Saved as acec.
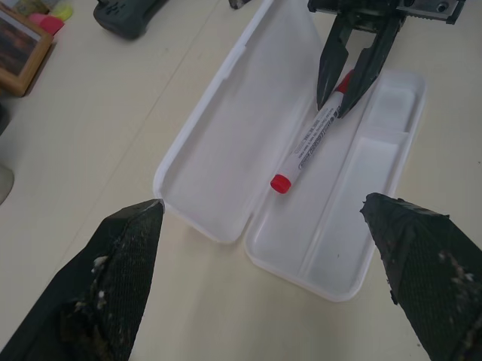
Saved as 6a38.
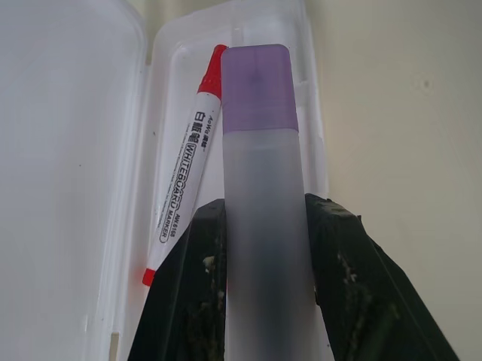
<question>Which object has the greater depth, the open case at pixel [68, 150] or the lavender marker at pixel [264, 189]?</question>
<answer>the open case</answer>
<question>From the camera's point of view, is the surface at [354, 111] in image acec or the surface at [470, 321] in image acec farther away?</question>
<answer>the surface at [354, 111] in image acec</answer>
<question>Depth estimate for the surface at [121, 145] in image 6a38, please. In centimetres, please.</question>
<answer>about 15.0 cm</answer>
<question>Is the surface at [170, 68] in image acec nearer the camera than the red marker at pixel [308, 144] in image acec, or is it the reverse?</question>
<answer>the red marker at pixel [308, 144] in image acec</answer>
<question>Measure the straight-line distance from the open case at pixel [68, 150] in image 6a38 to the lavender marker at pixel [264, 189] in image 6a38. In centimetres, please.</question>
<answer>about 9.2 cm</answer>
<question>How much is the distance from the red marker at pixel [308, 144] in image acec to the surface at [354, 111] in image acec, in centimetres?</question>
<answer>about 6.3 cm</answer>
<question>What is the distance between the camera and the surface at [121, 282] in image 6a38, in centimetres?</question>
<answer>about 13.1 cm</answer>
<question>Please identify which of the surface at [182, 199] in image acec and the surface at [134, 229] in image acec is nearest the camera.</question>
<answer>the surface at [134, 229] in image acec</answer>
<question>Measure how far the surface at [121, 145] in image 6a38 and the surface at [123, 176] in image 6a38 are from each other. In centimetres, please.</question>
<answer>about 1.7 cm</answer>
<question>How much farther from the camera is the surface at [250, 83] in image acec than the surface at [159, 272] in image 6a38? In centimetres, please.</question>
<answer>15.0 cm</answer>
